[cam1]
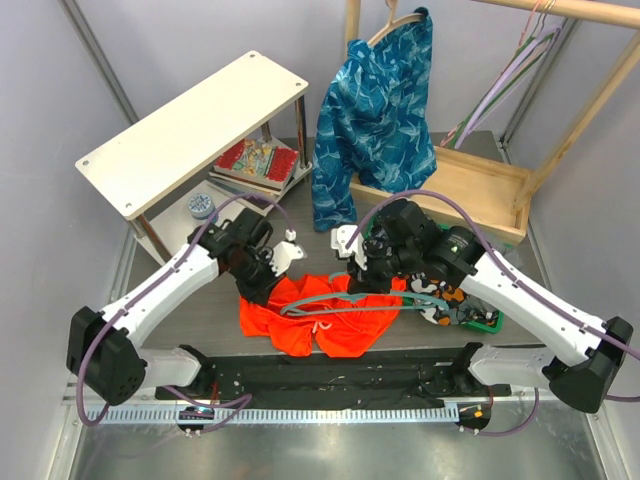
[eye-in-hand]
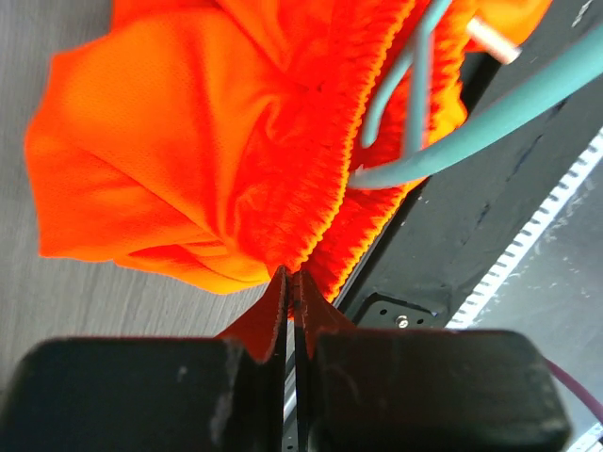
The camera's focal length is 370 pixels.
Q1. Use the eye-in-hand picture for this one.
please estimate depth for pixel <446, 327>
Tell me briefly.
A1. Somewhere near 338 mm.

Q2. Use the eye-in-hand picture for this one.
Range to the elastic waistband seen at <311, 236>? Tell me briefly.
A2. It's 143 mm away.

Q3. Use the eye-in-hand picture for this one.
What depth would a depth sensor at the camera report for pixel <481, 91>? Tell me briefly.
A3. Roughly 239 mm.

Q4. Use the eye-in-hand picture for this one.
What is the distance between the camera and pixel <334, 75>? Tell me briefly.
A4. Roughly 150 mm.

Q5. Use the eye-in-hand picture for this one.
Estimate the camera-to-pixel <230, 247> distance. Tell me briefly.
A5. Depth: 190 mm.

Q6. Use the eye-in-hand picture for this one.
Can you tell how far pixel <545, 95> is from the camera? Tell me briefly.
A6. 77 mm, roughly.

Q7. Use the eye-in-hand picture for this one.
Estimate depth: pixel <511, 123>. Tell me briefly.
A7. 83 mm from the camera.

